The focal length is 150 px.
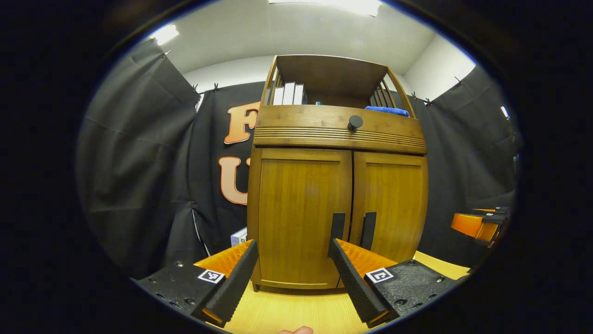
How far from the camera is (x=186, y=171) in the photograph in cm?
77.5

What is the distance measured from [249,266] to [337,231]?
279 millimetres

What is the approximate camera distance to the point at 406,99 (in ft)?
1.328

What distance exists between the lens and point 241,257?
0.330 ft

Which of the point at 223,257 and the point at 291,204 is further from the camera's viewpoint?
the point at 291,204

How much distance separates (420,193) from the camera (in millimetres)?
295

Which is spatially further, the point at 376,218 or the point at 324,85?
the point at 324,85

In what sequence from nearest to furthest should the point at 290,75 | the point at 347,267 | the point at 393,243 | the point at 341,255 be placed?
the point at 347,267 → the point at 341,255 → the point at 393,243 → the point at 290,75

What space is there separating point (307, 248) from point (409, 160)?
39.1cm

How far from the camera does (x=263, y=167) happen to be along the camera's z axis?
38.2 cm

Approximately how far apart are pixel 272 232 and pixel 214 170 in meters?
0.686

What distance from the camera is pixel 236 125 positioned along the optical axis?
85.6cm

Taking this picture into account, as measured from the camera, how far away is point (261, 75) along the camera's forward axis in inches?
40.23

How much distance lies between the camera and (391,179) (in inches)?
12.81

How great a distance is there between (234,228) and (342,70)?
1.213 m

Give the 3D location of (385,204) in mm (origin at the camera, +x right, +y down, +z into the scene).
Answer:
(232, 103, 321)

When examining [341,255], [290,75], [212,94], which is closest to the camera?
[341,255]

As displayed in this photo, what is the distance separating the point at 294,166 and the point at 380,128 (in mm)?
288

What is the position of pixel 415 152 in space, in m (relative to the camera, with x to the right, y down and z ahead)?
(0.376, -0.059, 0.350)

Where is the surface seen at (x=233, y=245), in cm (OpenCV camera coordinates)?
(-24.2, 33.7, 47.5)

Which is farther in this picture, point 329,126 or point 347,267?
point 329,126

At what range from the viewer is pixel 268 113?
1.372ft

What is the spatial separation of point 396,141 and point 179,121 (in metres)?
1.158
